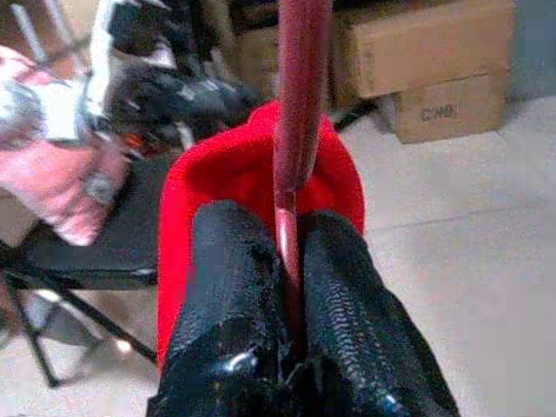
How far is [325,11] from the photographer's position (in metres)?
0.057

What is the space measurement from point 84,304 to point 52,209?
0.194 meters

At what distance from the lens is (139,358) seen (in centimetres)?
113.0

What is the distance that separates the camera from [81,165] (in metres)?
0.872

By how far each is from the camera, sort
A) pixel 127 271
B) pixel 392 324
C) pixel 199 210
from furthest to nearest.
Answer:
1. pixel 127 271
2. pixel 199 210
3. pixel 392 324

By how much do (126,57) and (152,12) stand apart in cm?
3.9

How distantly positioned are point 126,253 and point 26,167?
0.237 metres

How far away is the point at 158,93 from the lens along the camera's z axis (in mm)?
368

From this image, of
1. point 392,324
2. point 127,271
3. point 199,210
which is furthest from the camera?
point 127,271

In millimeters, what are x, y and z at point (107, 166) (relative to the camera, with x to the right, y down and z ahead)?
(-346, -84, 930)

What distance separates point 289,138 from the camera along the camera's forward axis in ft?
0.223

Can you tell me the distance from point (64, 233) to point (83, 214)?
0.178 feet

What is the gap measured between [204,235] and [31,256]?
941 millimetres

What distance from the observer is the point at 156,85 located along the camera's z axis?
0.370 m

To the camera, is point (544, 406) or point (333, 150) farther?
point (544, 406)

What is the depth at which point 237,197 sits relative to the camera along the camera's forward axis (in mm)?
119

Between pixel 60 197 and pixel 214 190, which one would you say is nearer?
pixel 214 190

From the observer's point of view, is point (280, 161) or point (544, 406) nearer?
point (280, 161)

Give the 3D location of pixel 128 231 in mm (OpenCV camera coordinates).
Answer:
(-292, 46, 906)

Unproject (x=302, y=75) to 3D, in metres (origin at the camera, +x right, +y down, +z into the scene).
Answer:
(0.003, -0.017, 0.062)

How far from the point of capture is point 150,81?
0.369m

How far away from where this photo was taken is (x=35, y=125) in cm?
39.7
